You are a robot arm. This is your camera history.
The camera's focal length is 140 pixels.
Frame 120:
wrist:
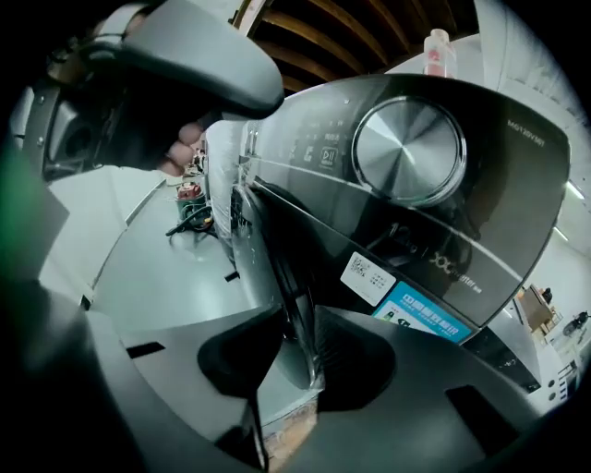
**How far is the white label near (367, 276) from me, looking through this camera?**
0.104 meters

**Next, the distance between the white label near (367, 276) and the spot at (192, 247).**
1.415 meters

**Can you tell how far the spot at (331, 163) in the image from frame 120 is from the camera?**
0.111 meters

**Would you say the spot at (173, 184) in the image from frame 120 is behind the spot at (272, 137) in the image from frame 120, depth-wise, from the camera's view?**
Yes

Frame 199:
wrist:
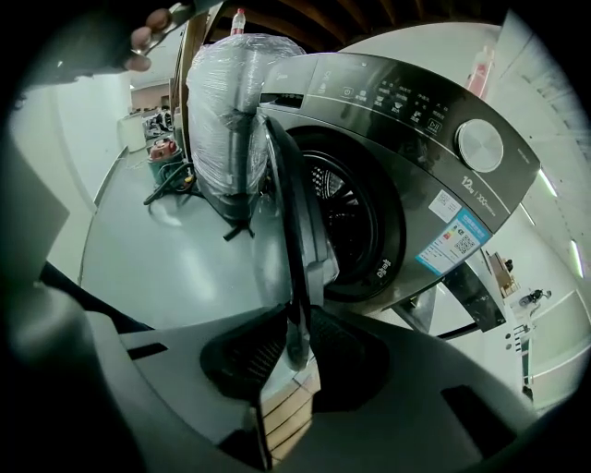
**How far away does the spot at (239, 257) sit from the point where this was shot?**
0.802 meters

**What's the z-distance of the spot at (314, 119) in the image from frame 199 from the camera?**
0.216 meters

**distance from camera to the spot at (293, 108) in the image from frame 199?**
0.233 meters

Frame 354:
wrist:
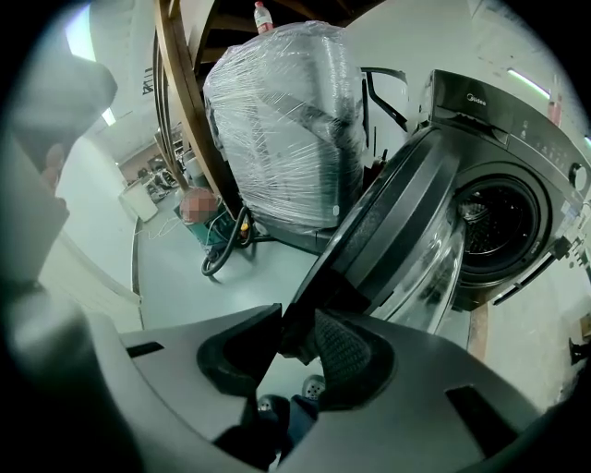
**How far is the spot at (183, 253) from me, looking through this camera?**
1.100 meters

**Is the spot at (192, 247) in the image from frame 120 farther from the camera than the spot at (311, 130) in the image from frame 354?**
Yes

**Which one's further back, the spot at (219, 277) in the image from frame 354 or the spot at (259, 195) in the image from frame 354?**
The spot at (219, 277) in the image from frame 354

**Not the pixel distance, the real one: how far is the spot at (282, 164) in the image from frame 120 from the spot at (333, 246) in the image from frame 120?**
0.125 meters

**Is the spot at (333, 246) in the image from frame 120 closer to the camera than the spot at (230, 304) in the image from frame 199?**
Yes

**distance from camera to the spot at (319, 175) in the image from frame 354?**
0.507 meters

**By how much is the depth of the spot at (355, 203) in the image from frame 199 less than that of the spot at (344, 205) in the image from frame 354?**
0.353 meters

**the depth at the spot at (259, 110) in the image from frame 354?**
0.395 meters

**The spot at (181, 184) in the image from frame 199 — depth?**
0.986 meters

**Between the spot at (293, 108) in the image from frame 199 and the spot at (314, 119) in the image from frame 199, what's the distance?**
0.068 meters

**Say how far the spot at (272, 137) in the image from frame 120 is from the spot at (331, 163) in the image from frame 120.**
0.126 meters

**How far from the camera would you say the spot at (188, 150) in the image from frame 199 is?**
1.056 meters

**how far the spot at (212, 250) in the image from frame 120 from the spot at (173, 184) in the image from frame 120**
3.288 meters

